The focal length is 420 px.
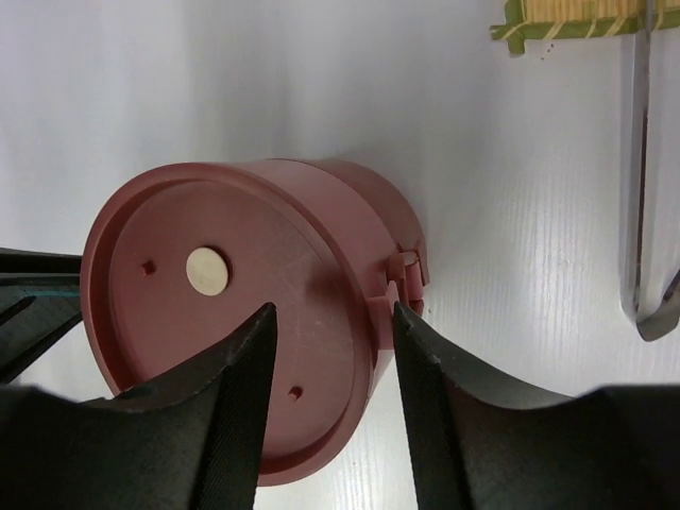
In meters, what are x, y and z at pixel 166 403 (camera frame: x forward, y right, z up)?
(0.065, -0.027, -0.023)

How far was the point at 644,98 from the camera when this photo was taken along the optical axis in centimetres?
23.7

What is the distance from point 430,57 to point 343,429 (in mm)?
233

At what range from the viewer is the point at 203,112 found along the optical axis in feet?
1.11

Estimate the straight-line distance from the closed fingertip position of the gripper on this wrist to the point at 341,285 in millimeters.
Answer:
11

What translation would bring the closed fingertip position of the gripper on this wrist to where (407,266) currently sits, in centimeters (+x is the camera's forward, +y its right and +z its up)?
(3.7, 3.3, 1.6)

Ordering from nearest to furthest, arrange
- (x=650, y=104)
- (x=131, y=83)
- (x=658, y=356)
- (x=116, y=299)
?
(x=116, y=299), (x=650, y=104), (x=658, y=356), (x=131, y=83)

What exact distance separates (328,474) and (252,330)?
0.32 metres

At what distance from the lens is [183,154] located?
0.36m

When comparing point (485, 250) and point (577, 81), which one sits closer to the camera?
point (577, 81)

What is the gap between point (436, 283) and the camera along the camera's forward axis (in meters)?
0.30

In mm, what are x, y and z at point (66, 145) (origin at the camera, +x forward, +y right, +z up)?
(401, -265, 108)

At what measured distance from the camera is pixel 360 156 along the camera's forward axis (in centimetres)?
30.3

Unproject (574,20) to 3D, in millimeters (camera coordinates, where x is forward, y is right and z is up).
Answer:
(228, 131, 130)

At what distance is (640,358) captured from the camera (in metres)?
0.27

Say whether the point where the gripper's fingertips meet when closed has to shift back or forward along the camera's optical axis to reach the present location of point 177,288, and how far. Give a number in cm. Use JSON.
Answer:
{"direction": "forward", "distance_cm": 4.0}

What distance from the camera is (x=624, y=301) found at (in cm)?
26.5

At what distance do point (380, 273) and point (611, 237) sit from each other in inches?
6.99

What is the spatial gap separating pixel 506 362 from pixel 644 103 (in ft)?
0.61

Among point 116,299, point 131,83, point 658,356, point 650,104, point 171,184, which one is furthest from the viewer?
point 131,83

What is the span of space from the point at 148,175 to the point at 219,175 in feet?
0.12

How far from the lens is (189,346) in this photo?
7.63 inches

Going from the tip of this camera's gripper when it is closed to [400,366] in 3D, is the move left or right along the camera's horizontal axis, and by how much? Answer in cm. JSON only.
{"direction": "right", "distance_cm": 2.2}

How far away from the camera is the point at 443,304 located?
1.008 feet

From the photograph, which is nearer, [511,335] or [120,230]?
[120,230]

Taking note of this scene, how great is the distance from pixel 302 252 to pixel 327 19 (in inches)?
8.20

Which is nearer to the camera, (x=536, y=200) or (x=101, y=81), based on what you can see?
(x=536, y=200)
